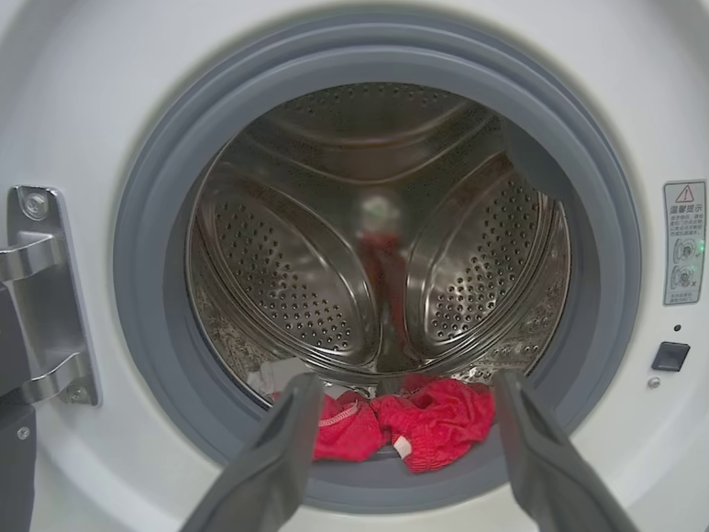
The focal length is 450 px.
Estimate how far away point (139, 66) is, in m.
0.21
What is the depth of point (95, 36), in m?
0.20
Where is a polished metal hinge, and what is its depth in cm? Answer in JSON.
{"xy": [28, 264], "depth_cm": 22.6}
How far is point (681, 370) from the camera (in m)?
0.31
